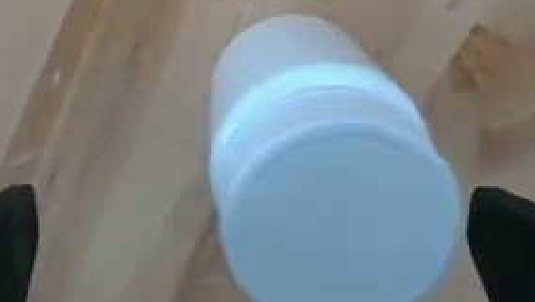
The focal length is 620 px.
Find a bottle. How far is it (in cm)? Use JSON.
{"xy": [327, 169], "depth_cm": 9.6}
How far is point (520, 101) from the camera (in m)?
0.16
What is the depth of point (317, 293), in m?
0.10
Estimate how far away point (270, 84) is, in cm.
10.5
